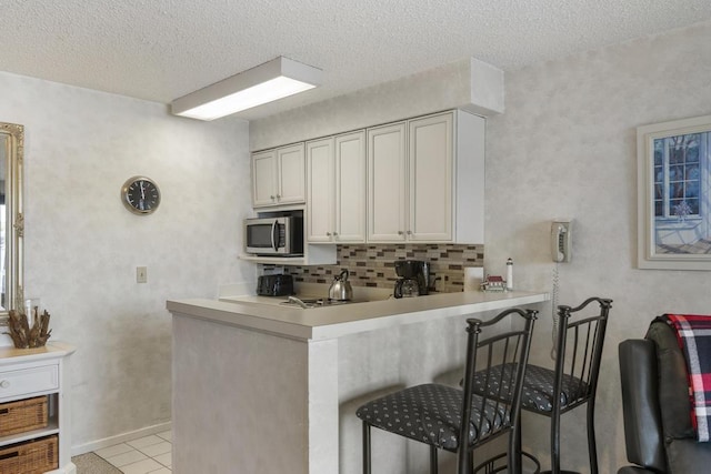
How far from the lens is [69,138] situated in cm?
352

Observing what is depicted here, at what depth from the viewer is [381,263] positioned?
399 cm

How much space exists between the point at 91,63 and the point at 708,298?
11.4 ft

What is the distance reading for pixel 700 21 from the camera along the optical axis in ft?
8.15

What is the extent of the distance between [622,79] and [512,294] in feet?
4.13

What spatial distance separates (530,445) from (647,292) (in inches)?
43.3

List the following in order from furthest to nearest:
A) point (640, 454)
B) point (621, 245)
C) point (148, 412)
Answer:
point (148, 412) > point (621, 245) > point (640, 454)

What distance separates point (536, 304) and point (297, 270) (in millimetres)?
2292

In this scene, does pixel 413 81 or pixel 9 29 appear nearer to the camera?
pixel 9 29

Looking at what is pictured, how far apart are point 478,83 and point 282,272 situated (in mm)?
2485

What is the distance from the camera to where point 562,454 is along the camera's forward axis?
292cm

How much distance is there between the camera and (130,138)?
150 inches

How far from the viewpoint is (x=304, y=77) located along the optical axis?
305 cm

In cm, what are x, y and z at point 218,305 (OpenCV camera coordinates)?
(-60, 30, 231)

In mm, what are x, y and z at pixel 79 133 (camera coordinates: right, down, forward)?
(-1856, -695, 3564)

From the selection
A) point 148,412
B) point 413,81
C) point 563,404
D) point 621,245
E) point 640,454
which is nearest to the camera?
point 640,454

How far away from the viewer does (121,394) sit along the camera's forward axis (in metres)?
3.76

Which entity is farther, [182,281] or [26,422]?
[182,281]

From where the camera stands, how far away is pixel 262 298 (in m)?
4.44

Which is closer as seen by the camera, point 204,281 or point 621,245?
point 621,245

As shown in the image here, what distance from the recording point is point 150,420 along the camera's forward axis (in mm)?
3906

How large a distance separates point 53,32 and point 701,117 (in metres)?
3.14

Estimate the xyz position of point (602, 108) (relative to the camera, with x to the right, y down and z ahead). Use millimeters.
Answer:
(1310, -683, 2809)
